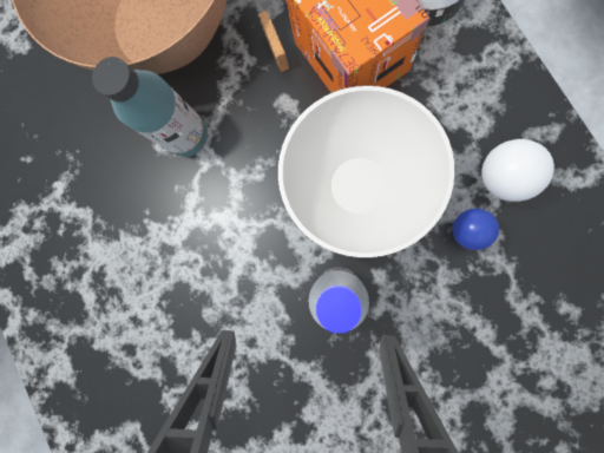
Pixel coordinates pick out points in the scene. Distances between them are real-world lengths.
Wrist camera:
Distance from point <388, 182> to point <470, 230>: 9 cm
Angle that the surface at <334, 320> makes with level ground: 0°
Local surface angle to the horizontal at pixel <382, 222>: 50°
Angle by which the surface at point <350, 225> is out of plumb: 41°
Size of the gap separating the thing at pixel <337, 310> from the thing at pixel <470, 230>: 10 cm
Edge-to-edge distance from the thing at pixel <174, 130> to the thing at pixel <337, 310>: 19 cm
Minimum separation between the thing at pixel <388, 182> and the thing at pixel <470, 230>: 4 cm
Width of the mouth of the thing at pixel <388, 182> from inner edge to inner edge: 14 cm
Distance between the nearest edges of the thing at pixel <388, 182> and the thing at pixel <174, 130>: 10 cm
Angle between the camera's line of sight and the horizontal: 82°
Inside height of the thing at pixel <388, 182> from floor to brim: 7 cm
